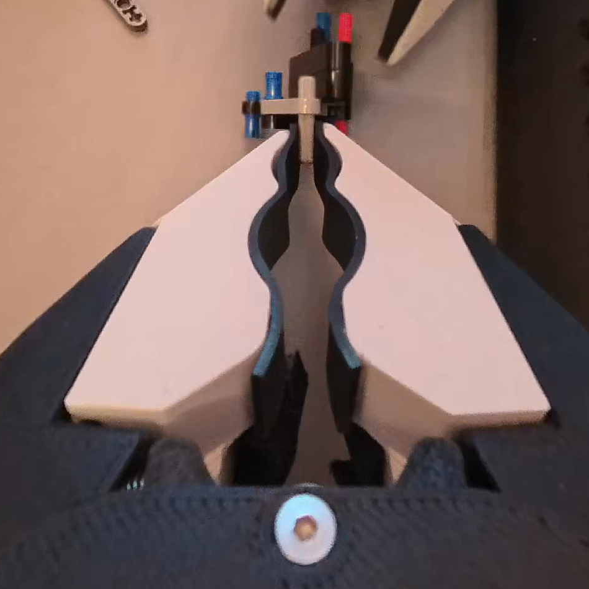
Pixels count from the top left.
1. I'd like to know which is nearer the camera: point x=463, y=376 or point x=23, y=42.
That's point x=463, y=376.
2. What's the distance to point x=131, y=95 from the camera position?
Looks like 165 millimetres.
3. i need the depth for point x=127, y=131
It's roughly 164 millimetres from the lens.
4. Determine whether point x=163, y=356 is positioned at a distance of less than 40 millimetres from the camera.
No.
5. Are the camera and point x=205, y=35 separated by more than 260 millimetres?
No.
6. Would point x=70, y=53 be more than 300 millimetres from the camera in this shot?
No.
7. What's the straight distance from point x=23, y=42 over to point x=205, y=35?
I get 63 millimetres.
